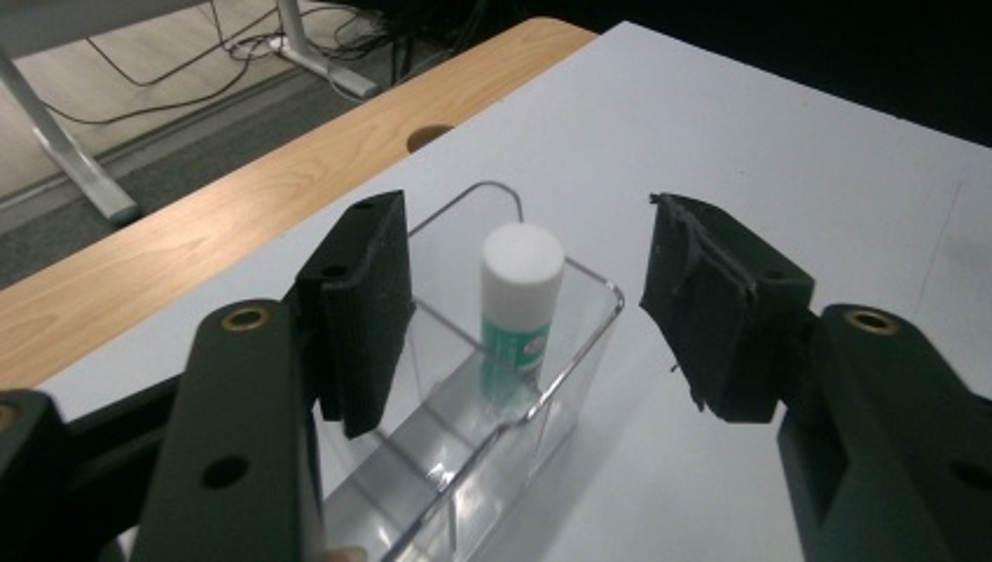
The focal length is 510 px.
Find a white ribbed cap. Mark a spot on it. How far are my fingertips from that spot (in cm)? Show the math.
Where the fingertips would meet: at (518, 259), depth: about 10.8 cm
White ribbed cap: at (522, 249), depth: about 15.7 cm
Ahead = object depth - fingertip depth = 15.7 - 10.8 = 4.9 cm
Right of the fingertips: about 0.4 cm
Down from the fingertips: about -0.5 cm
Straight-line distance = sqrt(ahead^2 + right^2 + down^2) = sqrt(4.9^2 + 0.4^2 + (-0.5)^2) = 4.9 cm
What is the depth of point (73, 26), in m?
1.188
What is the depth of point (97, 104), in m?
1.465
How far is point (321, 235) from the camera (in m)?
0.297
